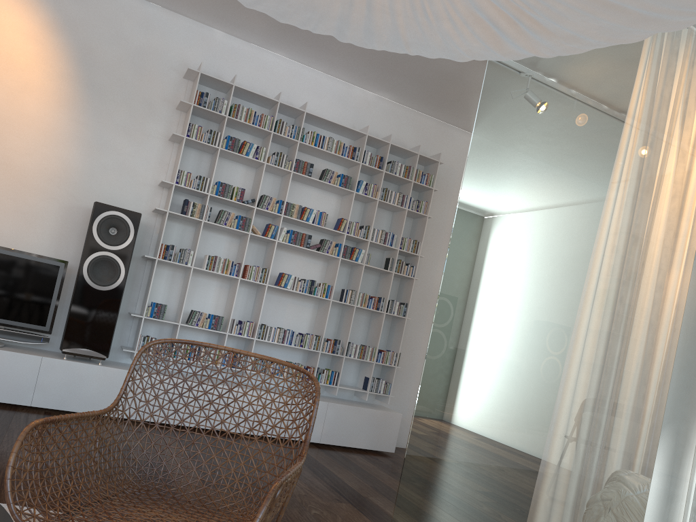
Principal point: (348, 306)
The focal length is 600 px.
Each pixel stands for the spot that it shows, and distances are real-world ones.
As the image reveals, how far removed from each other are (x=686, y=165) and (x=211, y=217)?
11.0ft

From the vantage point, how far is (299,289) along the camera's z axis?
4449 mm

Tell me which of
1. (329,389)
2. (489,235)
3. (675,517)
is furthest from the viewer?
(329,389)

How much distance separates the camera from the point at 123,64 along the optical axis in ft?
13.4

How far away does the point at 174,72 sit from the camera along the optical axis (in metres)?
4.21

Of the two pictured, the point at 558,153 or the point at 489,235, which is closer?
the point at 558,153

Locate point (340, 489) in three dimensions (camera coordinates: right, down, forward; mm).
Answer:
(-40, 1018, 3334)

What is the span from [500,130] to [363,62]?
2223 mm

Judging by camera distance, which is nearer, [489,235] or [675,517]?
[675,517]

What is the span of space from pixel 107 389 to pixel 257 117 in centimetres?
211

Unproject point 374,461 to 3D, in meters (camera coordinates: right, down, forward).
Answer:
(0.19, 1.11, 4.31)

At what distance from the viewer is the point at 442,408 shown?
2.39 m

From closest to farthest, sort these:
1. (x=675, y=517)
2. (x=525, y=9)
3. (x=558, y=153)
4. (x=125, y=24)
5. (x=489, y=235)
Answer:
1. (x=525, y=9)
2. (x=675, y=517)
3. (x=558, y=153)
4. (x=489, y=235)
5. (x=125, y=24)

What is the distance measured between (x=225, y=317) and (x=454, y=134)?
2.53 meters

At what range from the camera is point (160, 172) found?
4.21 metres

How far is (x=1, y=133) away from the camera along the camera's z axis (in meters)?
3.80

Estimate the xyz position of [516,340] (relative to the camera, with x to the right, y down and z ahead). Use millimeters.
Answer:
(583, 120, 2085)

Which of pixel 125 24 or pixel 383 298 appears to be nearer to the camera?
pixel 125 24

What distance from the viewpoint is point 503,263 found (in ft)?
7.34

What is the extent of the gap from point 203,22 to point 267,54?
1.63ft

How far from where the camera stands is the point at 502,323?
85.4 inches

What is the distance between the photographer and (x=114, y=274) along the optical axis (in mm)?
3829

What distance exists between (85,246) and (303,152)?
1.76 metres
